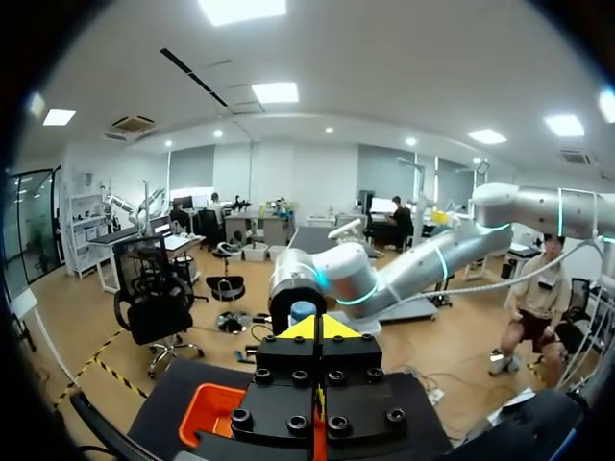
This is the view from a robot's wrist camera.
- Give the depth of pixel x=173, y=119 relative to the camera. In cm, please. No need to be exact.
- about 247 centimeters
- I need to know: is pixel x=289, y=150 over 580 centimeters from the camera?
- no
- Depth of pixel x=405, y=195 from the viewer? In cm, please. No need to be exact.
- about 507 centimeters
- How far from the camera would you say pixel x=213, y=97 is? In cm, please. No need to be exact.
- about 208 centimeters
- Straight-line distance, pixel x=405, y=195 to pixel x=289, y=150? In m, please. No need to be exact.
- about 3.24 meters
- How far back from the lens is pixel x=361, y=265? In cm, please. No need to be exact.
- about 38 centimeters
